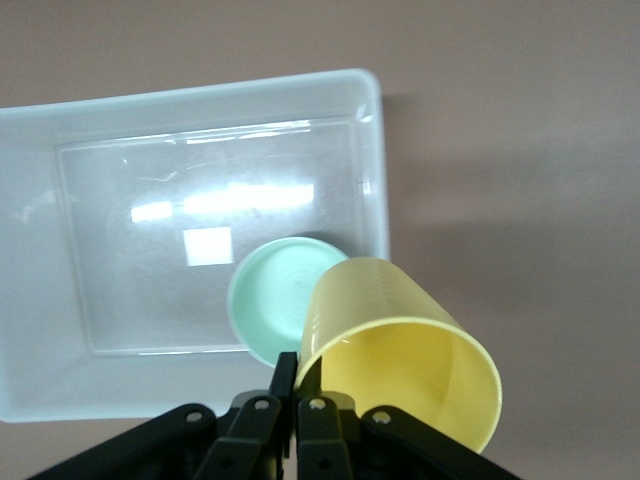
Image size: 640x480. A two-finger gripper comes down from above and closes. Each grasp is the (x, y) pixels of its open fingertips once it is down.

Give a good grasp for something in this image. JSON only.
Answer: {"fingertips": [[228, 327], [257, 314]]}

